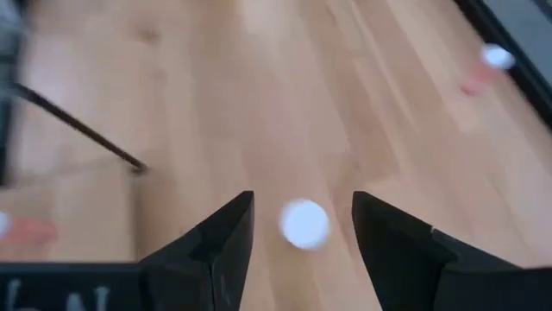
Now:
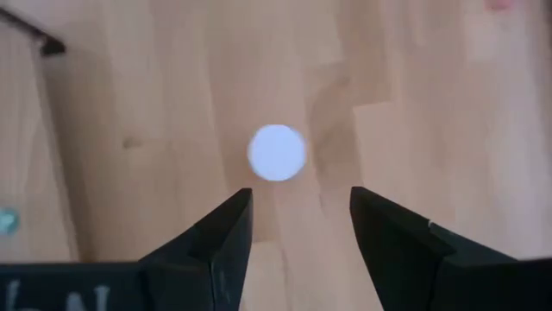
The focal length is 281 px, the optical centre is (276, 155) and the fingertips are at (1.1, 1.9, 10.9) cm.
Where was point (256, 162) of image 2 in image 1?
[288, 231]
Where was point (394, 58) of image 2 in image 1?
[394, 141]
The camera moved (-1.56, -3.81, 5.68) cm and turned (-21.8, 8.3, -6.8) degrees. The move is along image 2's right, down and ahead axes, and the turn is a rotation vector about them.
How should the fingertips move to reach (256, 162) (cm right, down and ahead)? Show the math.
Match in image 1: (288, 231)
Lens distortion: small
With the camera's turn undone = (288, 231) rotated by (21.8, -8.3, 6.8) degrees = (244, 121)
Parallax in y = 121 - 162 = -41 px
Pixels from centre = 121 - 155 = -34 px
Depth = (focal length * move down - pixels from centre * move ahead) / parallax = (281 * (-3.81) - (-34) * 5.68) / (-41) = (-1070.61 - (-193.12)) / (-41) = -877.49 / (-41) = 21.4 cm
Right of the camera = (x - centre x) * depth / focal length = (256 - 276) * 21.4 / 281 = -1.5 cm
Down from the camera = (y - centre y) * depth / focal length = (162 - 155) * 21.4 / 281 = 0.5 cm
From the fingertips = (right, down, depth) - fingertips = (-1.5, 0.5, 21.4) - (1.1, 1.9, 10.9) = (-2.6, -1.4, 10.5) cm
Is that point where the fingertips would close? no
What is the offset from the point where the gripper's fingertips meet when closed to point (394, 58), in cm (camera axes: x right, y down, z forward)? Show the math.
Match in image 1: (394, 141)
Lens distortion: small
With the camera's turn undone = (394, 141) rotated by (21.8, -8.3, 6.8) degrees = (363, 43)
Parallax in x = 363 - 394 = -31 px
Pixels from centre = 363 - 276 = 87 px
Depth = (focal length * move right - pixels from centre * move ahead) / parallax = (281 * (-1.56) - 87 * 5.68) / (-31) = (-438.36 - 494.16) / (-31) = -932.52 / (-31) = 30.1 cm
Right of the camera = (x - centre x) * depth / focal length = (394 - 276) * 30.1 / 281 = 12.6 cm
Down from the camera = (y - centre y) * depth / focal length = (58 - 155) * 30.1 / 281 = -10.4 cm
From the fingertips = (right, down, depth) - fingertips = (12.6, -10.4, 30.1) - (1.1, 1.9, 10.9) = (11.5, -12.3, 19.2) cm
Is that point where the fingertips would close? no
